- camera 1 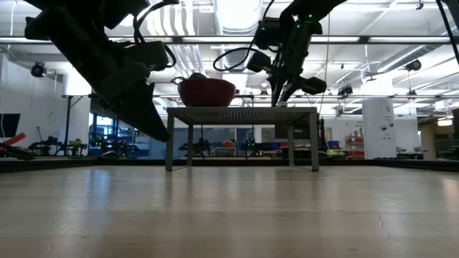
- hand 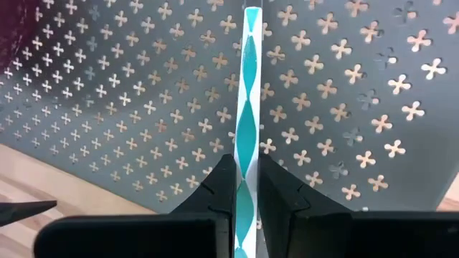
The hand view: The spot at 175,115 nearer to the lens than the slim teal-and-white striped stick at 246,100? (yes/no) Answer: No
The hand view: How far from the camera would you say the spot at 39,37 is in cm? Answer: 14.1cm
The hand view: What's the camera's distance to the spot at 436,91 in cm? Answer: 9.0cm
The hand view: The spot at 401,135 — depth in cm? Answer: 9.6cm
